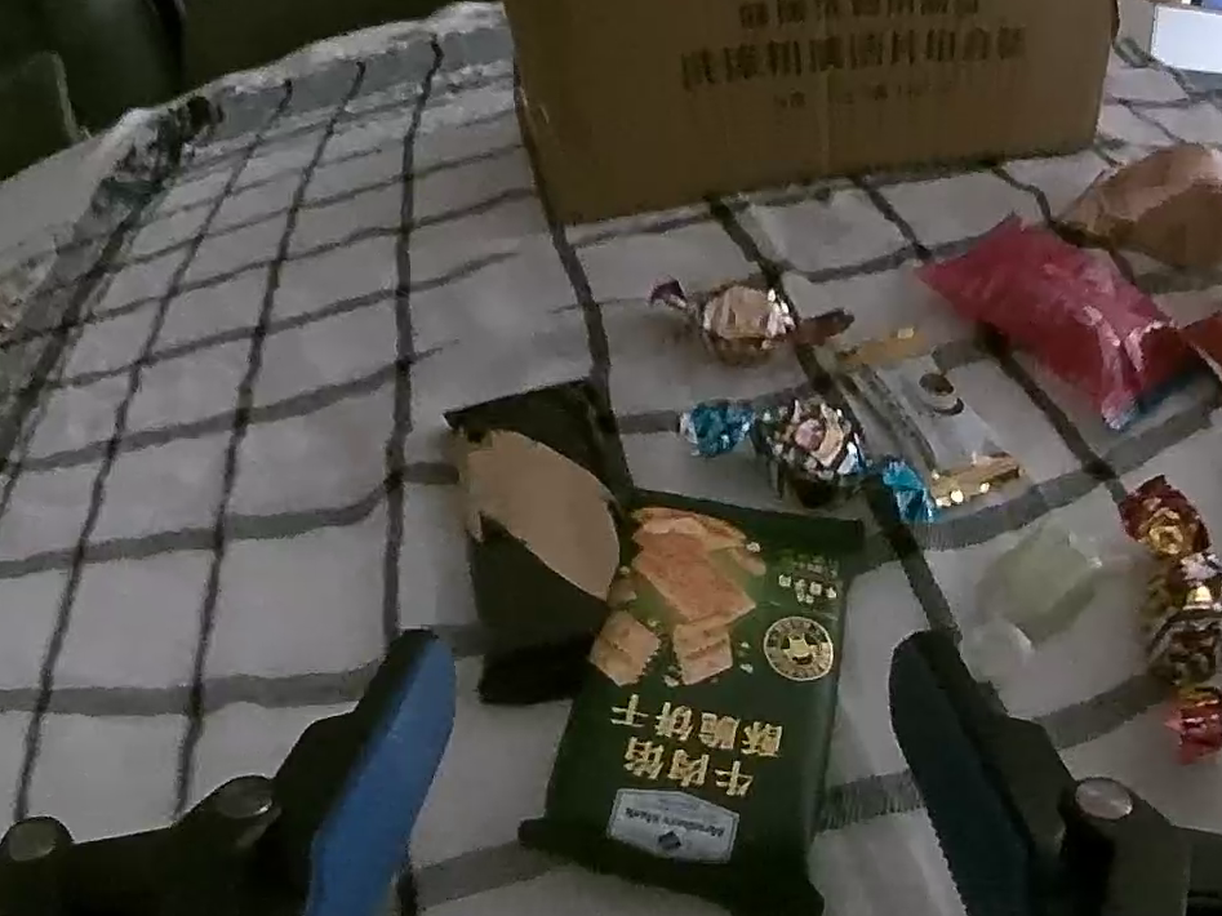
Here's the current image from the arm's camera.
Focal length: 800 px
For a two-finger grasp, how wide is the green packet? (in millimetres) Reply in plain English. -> Around 46 millimetres, I'd say.
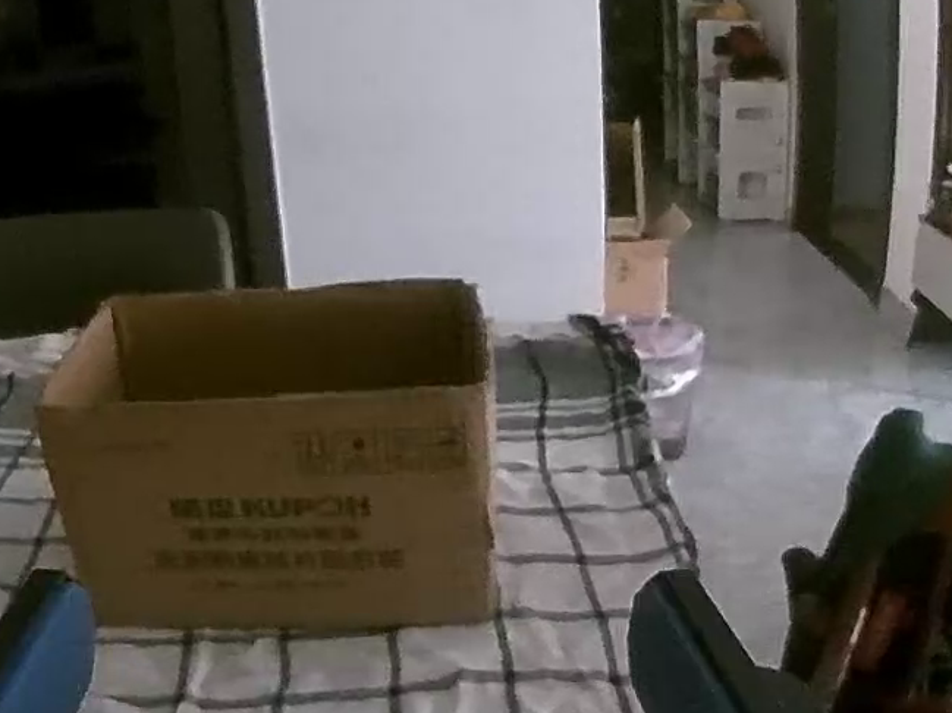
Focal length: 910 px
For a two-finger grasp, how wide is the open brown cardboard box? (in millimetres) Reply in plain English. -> Around 228 millimetres, I'd say.
